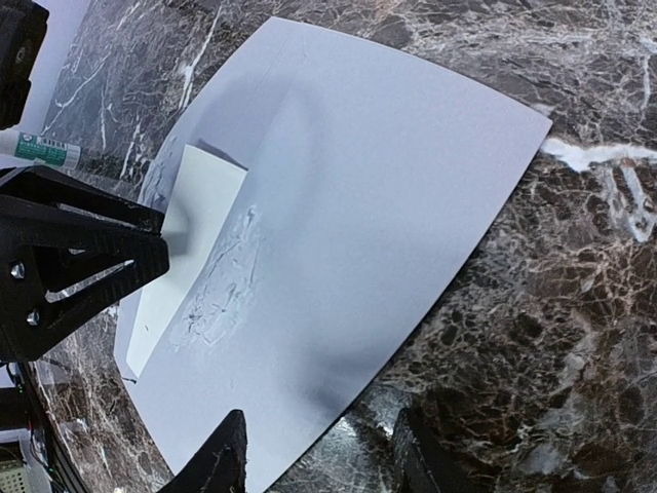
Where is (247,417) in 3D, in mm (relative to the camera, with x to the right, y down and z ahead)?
(-28, 67, 126)

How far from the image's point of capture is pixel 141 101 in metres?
0.208

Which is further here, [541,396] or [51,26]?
[51,26]

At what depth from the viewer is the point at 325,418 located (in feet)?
0.353

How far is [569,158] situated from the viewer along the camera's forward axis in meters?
0.077

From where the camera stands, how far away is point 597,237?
71 millimetres

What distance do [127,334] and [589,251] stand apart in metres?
0.222

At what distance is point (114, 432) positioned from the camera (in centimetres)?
19.6

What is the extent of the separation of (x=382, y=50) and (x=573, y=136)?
7.0 cm

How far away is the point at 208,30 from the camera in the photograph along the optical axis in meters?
0.174

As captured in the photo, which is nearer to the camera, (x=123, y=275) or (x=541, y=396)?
(x=541, y=396)

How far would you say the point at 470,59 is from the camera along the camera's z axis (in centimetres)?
9.3

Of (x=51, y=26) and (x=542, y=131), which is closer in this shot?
(x=542, y=131)

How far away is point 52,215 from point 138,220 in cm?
5.3

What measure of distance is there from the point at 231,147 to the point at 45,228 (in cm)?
8.3

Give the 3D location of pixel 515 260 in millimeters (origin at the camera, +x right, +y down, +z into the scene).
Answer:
(52, 3, 84)

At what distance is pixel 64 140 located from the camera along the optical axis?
1.057 ft

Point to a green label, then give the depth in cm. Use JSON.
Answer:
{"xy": [46, 152], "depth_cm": 24.4}
